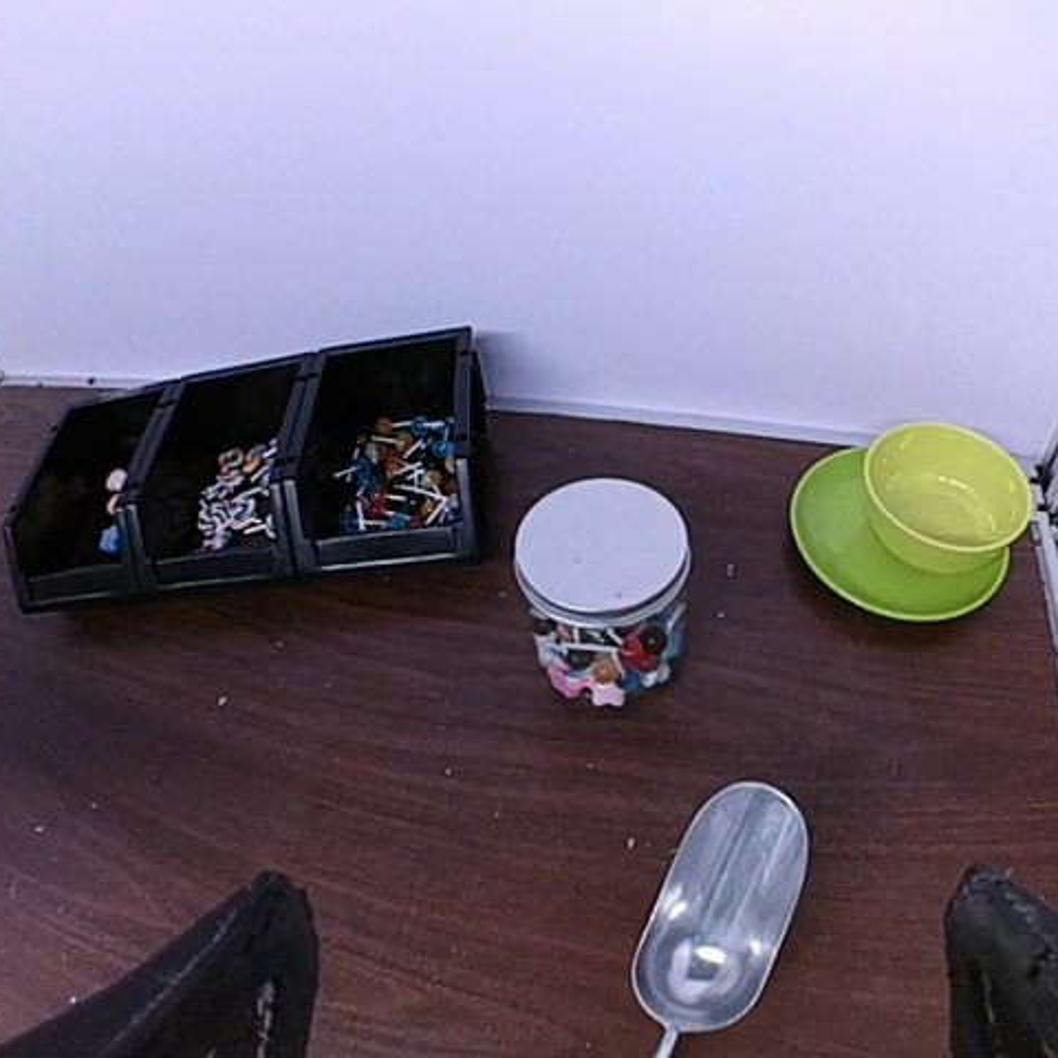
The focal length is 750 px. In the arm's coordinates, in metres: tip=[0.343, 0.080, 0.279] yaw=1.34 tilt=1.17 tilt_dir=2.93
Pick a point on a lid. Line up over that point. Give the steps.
Lid: at (600, 545)
Where the gripper would land: (645, 1041)
Gap right in the image ≈ -0.016 m
Gap up in the image ≈ 0.217 m
Image right, in the arm's axes = (cos(yaw), sin(yaw)) = (cos(1.34), sin(1.34)) = (0.229, 0.973)
Image up, in the arm's axes = (-sin(yaw), cos(yaw)) = (-0.973, 0.229)
Move = gap right * image right + gap up * image up = -0.016 * (0.229, 0.973) + 0.217 * (-0.973, 0.229) = (-0.215, 0.034) m
Target = tip + move = (0.343, 0.080) + (-0.215, 0.034) = (0.128, 0.114) m
Distance to move = sqrt((-0.215)^2 + 0.034^2) = 0.218 m
Lined up before moving (within 0.02 m)? 0.218 >= 0.02, so no
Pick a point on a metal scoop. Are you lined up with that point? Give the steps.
Metal scoop: at (724, 909)
Where the gripper would land: (645, 1041)
Gap right in the image ≈ 0.035 m
Gap up in the image ≈ 0.053 m
Image right, in the arm's axes = (cos(yaw), sin(yaw)) = (cos(1.34), sin(1.34)) = (0.229, 0.973)
Image up, in the arm's axes = (-sin(yaw), cos(yaw)) = (-0.973, 0.229)
Move = gap right * image right + gap up * image up = 0.035 * (0.229, 0.973) + 0.053 * (-0.973, 0.229) = (-0.044, 0.046) m
Target = tip + move = (0.343, 0.080) + (-0.044, 0.046) = (0.299, 0.126) m
Distance to move = sqrt((-0.044)^2 + 0.046^2) = 0.064 m
Lined up (within 0.02 m)? 0.064 >= 0.02, so no
